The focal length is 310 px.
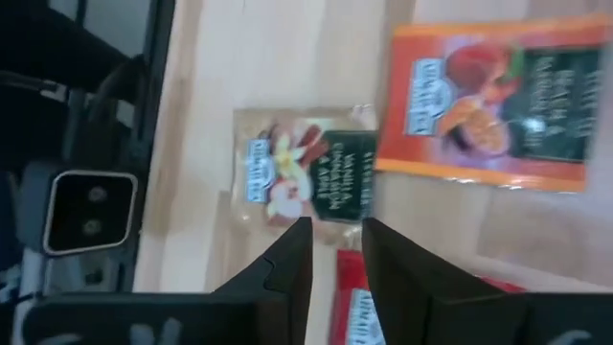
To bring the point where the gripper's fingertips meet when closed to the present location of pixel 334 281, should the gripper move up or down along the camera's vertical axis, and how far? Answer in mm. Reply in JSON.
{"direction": "down", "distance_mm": 32}

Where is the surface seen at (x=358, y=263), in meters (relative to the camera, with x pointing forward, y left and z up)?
(0.141, -0.023, -0.040)

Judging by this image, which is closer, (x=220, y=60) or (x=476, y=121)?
(x=476, y=121)

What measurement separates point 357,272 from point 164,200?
122mm

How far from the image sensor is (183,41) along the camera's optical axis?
0.604 ft

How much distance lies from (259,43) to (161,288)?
15.3 cm

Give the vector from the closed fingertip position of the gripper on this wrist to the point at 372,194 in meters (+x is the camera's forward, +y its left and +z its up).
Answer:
(0.033, -0.019, 0.010)

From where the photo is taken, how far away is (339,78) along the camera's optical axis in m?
0.149

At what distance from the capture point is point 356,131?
14.4 centimetres

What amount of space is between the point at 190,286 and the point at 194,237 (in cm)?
2.8

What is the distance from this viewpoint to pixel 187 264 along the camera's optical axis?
0.179 metres

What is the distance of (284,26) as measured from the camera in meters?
0.160

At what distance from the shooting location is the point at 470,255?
12.7 centimetres

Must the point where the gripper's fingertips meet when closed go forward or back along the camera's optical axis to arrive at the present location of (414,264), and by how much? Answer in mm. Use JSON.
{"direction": "back", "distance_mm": 39}

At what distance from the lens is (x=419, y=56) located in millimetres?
135

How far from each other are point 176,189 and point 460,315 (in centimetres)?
16.9

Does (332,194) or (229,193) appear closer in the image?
(332,194)

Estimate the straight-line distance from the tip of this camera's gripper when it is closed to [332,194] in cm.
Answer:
4.0

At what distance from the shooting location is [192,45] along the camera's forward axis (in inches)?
7.16

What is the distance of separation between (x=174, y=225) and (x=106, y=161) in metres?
0.051

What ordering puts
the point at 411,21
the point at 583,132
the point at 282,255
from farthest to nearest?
the point at 411,21, the point at 583,132, the point at 282,255

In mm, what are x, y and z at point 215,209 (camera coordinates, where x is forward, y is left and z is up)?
(173, 51, -19)

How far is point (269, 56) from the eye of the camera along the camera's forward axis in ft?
0.534

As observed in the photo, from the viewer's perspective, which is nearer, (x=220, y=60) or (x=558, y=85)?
(x=558, y=85)

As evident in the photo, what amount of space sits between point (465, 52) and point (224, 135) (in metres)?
0.124

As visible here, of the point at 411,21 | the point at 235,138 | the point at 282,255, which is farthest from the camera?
the point at 235,138

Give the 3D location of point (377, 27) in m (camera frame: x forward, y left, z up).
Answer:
(0.143, -0.032, 0.068)
